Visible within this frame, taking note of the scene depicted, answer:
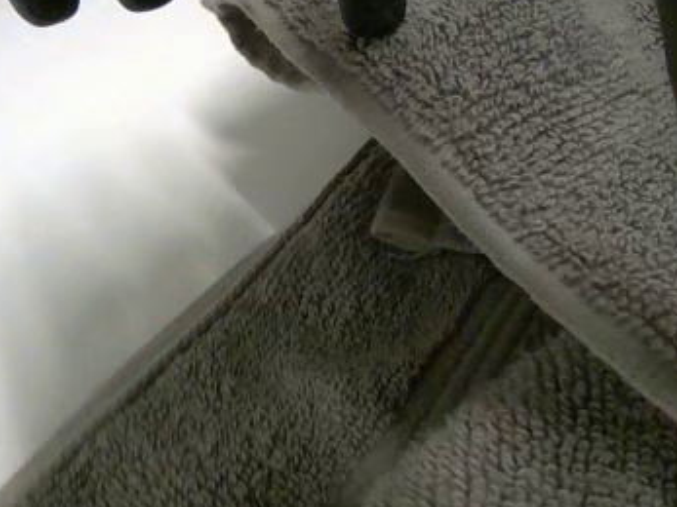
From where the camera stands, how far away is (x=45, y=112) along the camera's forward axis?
0.320 meters

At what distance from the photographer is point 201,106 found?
0.972 feet

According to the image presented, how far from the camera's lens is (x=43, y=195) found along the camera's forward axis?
0.267 m

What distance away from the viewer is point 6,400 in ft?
0.650

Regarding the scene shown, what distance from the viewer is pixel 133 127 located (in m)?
0.292

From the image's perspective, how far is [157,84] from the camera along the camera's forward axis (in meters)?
0.318
